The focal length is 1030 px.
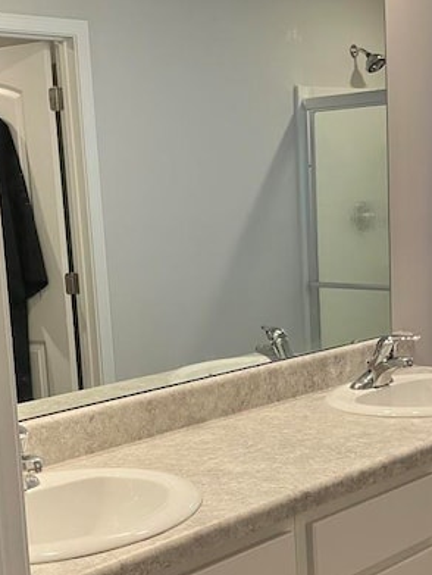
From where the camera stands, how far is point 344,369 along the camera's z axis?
2.63 m

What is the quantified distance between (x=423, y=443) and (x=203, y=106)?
89 cm

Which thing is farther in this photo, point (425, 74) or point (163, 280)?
point (425, 74)

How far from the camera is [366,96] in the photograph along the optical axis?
2691 millimetres

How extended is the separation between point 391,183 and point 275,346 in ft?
2.01

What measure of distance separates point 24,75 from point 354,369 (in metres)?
1.17

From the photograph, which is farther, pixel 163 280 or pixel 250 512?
pixel 163 280

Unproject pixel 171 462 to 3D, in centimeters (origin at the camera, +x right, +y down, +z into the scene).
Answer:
(-9, 33, 194)

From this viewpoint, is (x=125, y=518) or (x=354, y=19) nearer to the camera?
(x=125, y=518)

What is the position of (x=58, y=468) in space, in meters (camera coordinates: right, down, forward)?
(-0.30, 0.35, 1.94)

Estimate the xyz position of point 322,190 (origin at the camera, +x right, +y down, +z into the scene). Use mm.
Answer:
(266, -241, 2600)

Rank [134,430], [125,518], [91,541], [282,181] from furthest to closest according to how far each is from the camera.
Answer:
[282,181], [134,430], [125,518], [91,541]

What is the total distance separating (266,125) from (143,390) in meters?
0.72

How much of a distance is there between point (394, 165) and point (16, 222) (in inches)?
47.5

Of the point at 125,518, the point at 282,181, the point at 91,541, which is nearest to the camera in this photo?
the point at 91,541

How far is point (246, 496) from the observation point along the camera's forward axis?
1663mm

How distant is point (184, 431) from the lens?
220 centimetres

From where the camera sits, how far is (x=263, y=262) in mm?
2457

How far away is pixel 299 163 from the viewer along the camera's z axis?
2531 millimetres

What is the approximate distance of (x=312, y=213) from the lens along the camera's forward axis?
102 inches

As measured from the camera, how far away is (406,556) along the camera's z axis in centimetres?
193

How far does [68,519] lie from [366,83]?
145 cm

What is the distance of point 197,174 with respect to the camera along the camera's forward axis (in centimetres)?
229
